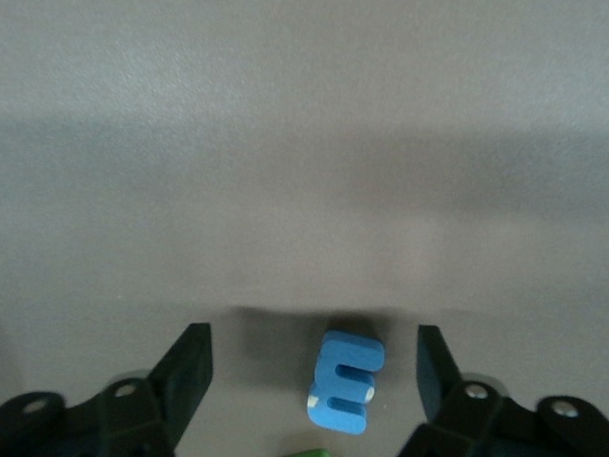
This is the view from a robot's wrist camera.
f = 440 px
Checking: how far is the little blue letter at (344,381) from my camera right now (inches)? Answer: The little blue letter at (344,381) sits about 6.4 in away.
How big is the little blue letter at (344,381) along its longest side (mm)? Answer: Estimated 38 mm.
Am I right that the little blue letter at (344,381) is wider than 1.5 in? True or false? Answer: False
